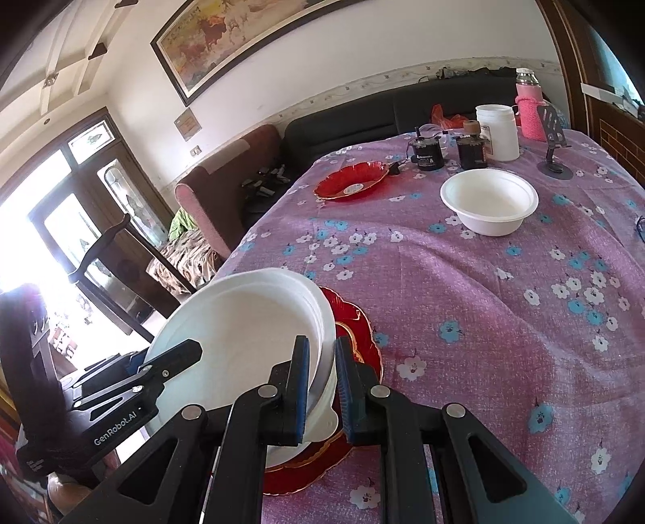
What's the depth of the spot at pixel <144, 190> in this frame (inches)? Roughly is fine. Roughly 100 inches.
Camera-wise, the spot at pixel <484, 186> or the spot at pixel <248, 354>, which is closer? The spot at pixel <248, 354>.
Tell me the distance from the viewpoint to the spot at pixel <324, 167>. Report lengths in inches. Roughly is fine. Roughly 26 inches.
